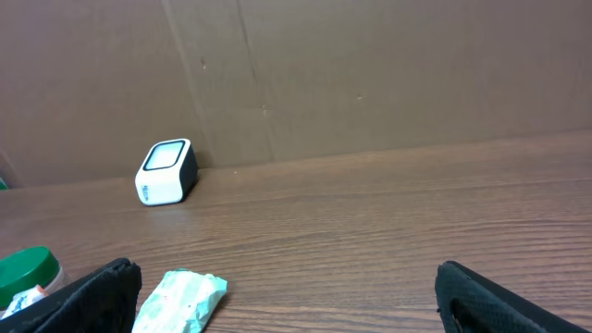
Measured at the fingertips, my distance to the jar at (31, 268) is 34.8 centimetres.
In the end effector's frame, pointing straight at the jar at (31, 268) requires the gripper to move down.
